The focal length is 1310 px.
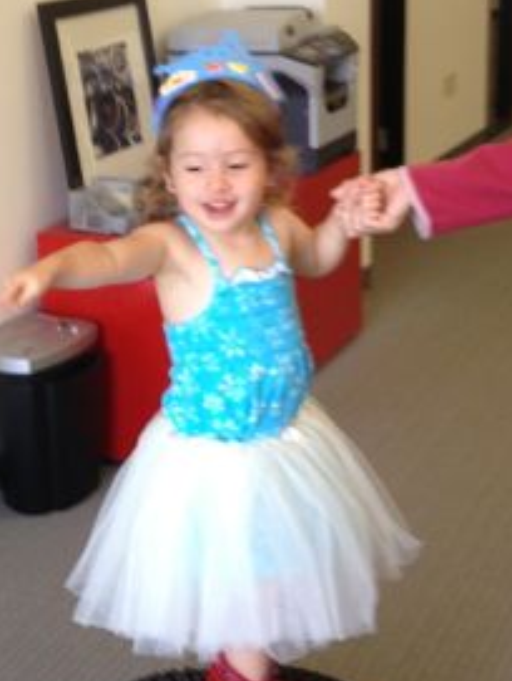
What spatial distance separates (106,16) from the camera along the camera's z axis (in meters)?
3.79

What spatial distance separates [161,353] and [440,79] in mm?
3953

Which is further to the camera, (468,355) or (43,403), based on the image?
(468,355)

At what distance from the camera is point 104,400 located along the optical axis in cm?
347

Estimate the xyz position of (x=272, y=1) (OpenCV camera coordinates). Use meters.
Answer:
(0.06, -1.19, 4.60)

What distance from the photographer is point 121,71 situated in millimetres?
3866

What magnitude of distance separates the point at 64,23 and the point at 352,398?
1.44 meters

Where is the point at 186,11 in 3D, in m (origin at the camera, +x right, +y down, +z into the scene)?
(-0.23, -1.12, 4.44)

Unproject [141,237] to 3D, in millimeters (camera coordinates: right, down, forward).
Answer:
(-159, -144, 1821)

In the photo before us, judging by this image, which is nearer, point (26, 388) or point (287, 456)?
point (287, 456)

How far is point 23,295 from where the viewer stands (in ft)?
5.39

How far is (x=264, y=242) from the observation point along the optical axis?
1.92 m

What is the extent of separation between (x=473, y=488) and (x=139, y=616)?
1787 millimetres

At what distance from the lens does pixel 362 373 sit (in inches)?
170

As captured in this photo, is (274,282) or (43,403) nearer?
(274,282)

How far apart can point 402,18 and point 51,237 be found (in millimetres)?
3191

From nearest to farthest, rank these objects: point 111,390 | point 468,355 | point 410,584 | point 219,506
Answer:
1. point 219,506
2. point 410,584
3. point 111,390
4. point 468,355

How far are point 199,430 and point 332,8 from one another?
3063 mm

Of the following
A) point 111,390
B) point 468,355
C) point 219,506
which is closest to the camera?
point 219,506

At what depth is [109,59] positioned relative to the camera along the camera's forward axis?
3.78 metres

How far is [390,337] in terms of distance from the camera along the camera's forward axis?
15.4 feet

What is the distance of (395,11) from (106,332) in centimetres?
328

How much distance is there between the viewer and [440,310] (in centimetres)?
501
